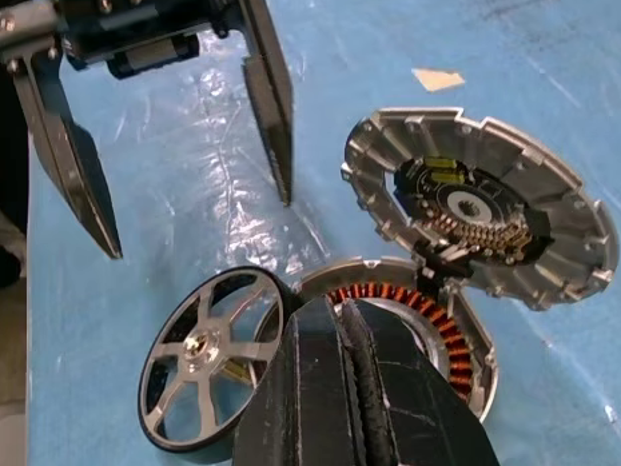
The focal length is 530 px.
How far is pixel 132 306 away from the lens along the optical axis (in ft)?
0.871

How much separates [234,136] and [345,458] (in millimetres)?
297

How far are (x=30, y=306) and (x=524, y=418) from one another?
0.820 feet

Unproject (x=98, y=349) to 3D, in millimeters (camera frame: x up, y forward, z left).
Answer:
(-58, 252, 106)

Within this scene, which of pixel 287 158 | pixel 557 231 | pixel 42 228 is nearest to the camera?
pixel 557 231

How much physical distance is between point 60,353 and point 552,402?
0.740ft

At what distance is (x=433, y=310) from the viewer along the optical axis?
0.213 meters

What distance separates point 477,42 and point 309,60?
113 mm

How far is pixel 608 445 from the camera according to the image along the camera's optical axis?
19.8cm

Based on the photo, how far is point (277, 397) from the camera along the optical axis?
7.1cm

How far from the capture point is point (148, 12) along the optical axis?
0.601 ft

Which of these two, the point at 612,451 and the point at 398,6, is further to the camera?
the point at 398,6

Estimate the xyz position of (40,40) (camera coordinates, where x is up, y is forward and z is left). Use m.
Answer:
(0.063, 0.169, 0.088)

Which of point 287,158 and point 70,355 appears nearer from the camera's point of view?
point 287,158

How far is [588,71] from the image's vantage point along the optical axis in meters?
0.331

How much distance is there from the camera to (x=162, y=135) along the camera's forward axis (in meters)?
0.350

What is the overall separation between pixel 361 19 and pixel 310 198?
178mm

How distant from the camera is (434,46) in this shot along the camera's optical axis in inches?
14.51

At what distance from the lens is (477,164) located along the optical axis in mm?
158

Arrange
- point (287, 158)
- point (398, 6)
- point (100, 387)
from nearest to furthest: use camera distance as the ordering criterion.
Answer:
point (287, 158) → point (100, 387) → point (398, 6)

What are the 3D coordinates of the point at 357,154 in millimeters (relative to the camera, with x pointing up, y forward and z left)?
(26, 178, -15)

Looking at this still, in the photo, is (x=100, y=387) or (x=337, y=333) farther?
(x=100, y=387)
